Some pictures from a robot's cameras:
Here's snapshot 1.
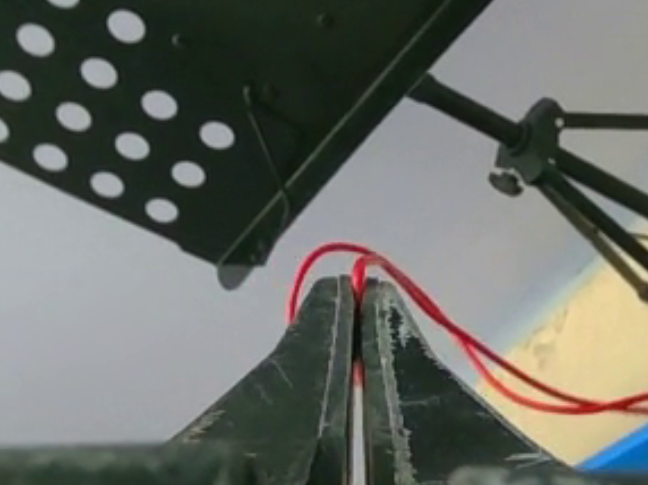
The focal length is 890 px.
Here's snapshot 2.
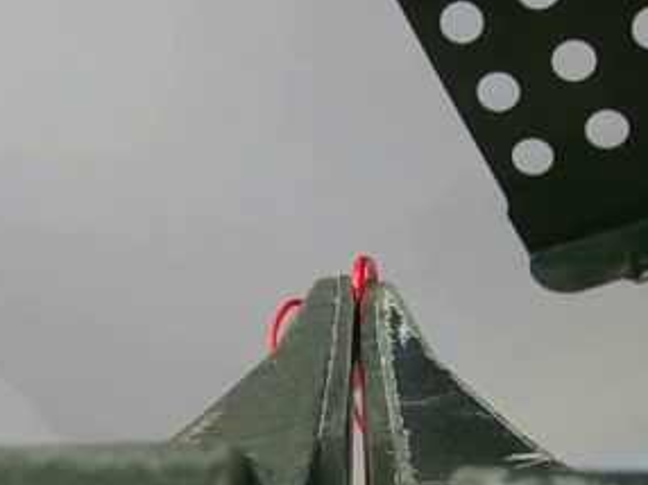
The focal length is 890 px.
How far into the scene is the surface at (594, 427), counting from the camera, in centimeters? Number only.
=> 90.3
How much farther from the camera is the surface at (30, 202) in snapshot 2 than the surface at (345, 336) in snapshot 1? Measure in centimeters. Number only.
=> 74.4
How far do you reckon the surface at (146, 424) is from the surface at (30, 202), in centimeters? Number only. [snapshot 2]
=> 29.6
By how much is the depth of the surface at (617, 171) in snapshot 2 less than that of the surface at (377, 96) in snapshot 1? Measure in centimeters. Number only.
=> 7.8
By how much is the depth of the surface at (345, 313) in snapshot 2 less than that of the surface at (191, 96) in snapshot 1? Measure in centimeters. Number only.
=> 45.0
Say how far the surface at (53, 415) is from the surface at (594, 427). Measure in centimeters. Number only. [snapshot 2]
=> 59.3
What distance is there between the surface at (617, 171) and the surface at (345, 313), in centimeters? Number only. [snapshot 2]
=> 38.2
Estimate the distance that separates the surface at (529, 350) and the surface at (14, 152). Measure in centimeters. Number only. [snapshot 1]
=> 63.4
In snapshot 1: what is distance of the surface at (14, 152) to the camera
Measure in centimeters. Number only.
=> 62.4
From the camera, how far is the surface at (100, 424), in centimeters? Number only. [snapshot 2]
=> 102.3
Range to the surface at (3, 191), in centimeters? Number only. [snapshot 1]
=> 93.1
